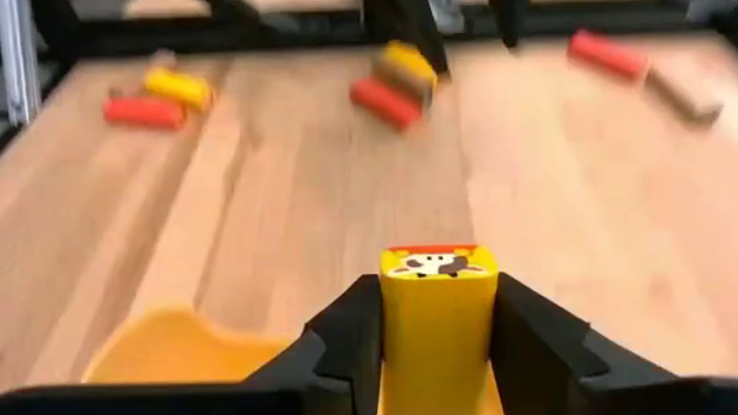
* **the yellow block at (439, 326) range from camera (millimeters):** 89
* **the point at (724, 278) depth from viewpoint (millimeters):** 274
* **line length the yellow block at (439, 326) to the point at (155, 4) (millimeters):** 642
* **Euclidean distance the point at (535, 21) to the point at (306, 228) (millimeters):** 355
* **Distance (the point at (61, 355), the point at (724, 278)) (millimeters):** 423
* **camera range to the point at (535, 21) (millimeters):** 484
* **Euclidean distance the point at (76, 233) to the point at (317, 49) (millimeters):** 301
